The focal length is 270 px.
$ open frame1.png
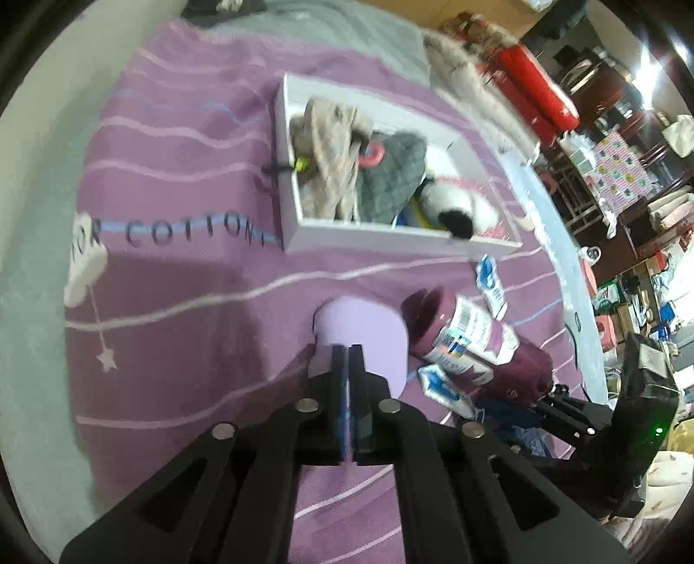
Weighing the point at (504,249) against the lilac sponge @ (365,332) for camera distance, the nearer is the lilac sponge @ (365,332).
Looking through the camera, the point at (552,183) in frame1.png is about 170 centimeters away.
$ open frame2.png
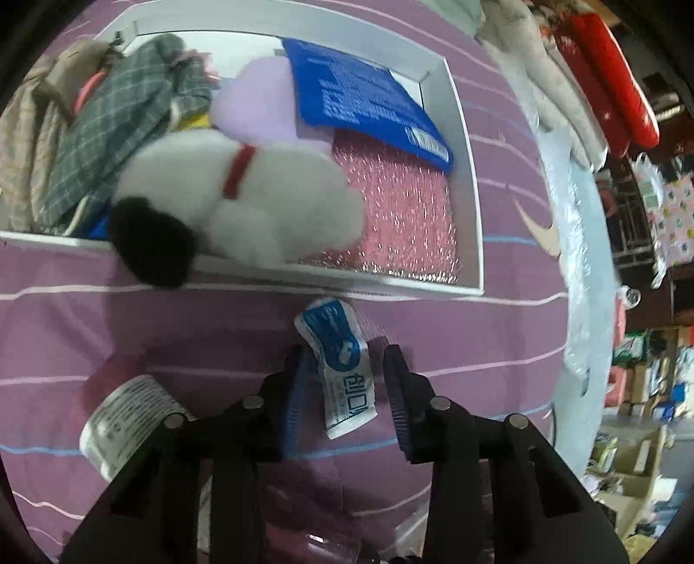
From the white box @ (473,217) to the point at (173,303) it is 15 centimeters.
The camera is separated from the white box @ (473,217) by 13 centimeters.
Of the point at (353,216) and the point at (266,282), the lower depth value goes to the point at (353,216).
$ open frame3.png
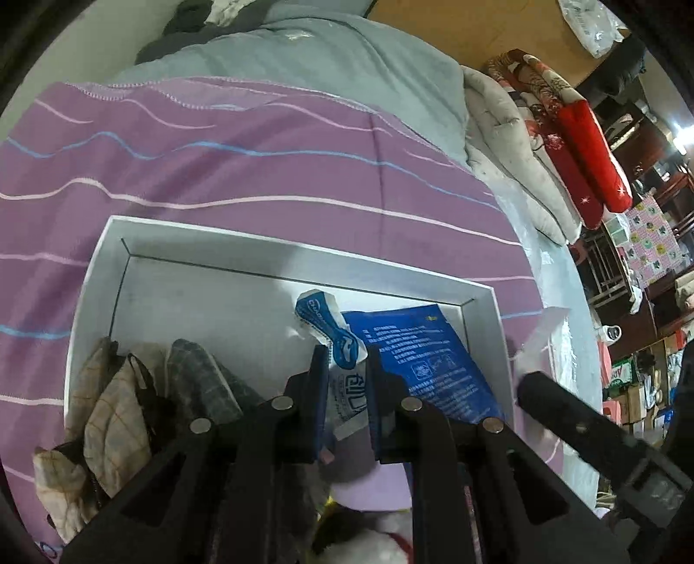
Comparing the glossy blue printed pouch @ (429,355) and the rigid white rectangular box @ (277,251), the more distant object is the glossy blue printed pouch.
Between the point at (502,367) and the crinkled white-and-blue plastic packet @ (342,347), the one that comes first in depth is the crinkled white-and-blue plastic packet @ (342,347).
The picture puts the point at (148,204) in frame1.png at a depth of 10 centimeters.
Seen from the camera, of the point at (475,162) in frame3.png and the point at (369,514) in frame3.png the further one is the point at (475,162) in frame3.png.
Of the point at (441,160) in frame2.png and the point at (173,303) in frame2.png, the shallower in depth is the point at (173,303) in frame2.png.
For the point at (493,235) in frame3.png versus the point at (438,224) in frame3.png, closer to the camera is the point at (438,224) in frame3.png.
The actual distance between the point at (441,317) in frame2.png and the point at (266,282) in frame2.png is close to 10 centimeters.
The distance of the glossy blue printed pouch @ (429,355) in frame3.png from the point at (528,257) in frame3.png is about 29 centimeters.
